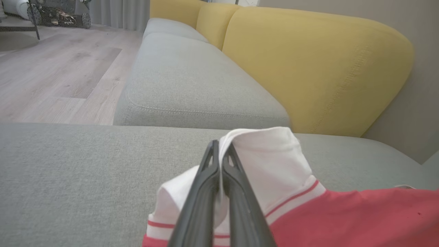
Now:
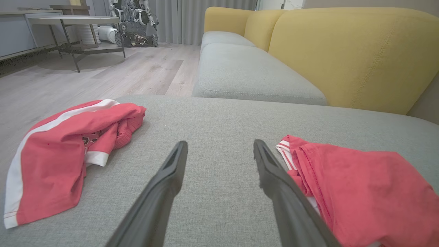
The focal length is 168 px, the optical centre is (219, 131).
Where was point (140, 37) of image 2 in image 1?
[64, 14]
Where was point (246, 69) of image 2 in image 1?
[197, 74]
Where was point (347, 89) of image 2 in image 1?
[313, 108]
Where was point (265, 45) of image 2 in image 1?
[219, 42]
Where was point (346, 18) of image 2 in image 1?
[312, 23]
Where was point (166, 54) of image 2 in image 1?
[100, 39]
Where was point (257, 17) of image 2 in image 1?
[210, 9]
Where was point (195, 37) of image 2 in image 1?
[139, 22]
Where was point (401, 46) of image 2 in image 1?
[374, 65]
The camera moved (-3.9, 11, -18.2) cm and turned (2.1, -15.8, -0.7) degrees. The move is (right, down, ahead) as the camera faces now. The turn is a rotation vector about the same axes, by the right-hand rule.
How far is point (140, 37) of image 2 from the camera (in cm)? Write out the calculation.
In image 1: (64, 14)
Lens distortion: too large to triangulate
Depth by eye ≈ 276.5 cm
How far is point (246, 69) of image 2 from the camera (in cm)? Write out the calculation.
In image 1: (197, 74)
Lens distortion: small
Corrected for the turn = (197, 74) rotated by (-2.1, 15.8, 0.7) degrees = (244, 81)
Disparity in y = 81 - 69 = 12 px
Pixels from centre = 81 - 131 = -50 px
Depth = (focal length · move down - pixels from centre · move ahead) / disparity = (168 · 11 - (-50) · (-18.2)) / 12 = (1848 - 910) / 12 = 938 / 12 = 78.2 cm
